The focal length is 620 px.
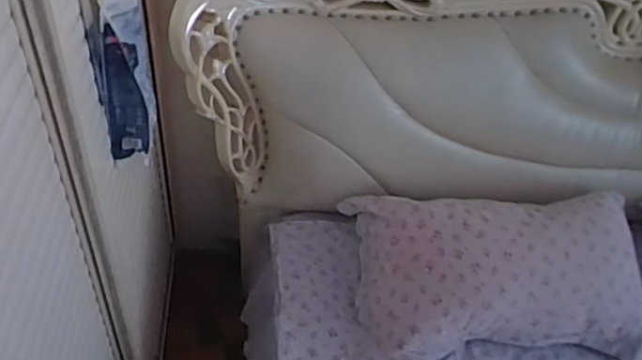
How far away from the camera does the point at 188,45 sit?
1363mm

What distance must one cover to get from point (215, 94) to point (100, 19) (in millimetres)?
456

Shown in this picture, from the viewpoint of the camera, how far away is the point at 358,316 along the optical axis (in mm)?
1397

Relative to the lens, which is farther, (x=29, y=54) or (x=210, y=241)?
(x=210, y=241)

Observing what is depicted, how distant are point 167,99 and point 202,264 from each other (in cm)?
50.6

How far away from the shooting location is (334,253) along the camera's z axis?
155.1 centimetres

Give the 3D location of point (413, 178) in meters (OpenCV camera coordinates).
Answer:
(0.229, -0.003, 1.533)

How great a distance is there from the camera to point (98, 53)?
3.418ft

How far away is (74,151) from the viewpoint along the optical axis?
947mm

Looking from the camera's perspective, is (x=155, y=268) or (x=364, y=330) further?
(x=155, y=268)

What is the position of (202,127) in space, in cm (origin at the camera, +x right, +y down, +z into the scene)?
(-33.7, -14.8, 174.1)

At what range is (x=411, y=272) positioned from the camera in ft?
4.299

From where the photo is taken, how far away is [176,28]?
1355mm

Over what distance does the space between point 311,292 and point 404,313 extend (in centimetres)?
26.4

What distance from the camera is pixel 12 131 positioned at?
79.8 cm

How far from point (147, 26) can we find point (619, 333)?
1.262 metres

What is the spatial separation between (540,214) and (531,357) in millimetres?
303

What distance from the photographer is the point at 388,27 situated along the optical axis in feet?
5.058

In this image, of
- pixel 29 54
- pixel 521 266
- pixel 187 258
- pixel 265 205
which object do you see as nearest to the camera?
pixel 29 54

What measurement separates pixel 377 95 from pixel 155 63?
1.887ft

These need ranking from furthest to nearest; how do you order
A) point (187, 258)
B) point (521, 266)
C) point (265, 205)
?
point (187, 258)
point (265, 205)
point (521, 266)

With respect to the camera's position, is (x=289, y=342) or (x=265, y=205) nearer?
(x=289, y=342)

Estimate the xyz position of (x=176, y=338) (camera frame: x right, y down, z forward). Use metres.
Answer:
(-0.415, 0.458, 1.760)
